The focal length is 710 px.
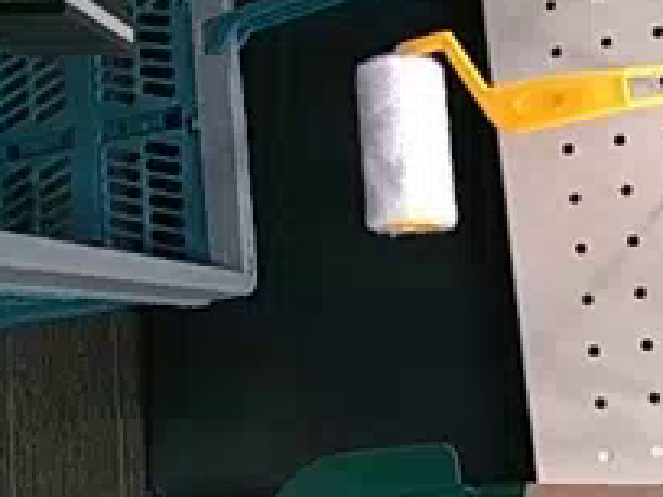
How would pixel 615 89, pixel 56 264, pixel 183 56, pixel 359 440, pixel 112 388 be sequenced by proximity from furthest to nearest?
1. pixel 112 388
2. pixel 359 440
3. pixel 183 56
4. pixel 615 89
5. pixel 56 264

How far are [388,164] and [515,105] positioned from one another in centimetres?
6.5

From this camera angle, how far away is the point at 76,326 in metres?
0.46

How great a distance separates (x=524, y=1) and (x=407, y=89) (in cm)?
13.2

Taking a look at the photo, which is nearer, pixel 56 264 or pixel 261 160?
pixel 56 264

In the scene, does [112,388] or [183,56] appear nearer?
[183,56]

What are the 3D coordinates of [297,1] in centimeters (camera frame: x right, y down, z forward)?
(-1.4, -11.7, 34.9)

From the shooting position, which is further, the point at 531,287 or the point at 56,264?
the point at 531,287

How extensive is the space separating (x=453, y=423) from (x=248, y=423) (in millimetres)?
136

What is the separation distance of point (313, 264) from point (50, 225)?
0.15 metres

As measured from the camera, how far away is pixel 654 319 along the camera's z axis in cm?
35.8

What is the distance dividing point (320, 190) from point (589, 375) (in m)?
0.21

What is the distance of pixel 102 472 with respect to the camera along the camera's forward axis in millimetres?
461

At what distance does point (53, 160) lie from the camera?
394 millimetres

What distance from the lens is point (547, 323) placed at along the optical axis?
0.38m

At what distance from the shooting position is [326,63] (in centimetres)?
47.3

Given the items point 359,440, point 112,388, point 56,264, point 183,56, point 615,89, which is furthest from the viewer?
point 112,388

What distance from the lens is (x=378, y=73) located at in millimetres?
339

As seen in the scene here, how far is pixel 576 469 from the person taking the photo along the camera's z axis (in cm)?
36.5

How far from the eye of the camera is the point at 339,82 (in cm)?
46.8

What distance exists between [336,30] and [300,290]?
0.560 feet

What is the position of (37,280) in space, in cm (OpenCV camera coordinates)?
(-9.1, 1.1, 24.3)

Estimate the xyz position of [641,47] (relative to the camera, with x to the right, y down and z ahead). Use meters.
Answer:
(0.175, -0.115, 0.379)
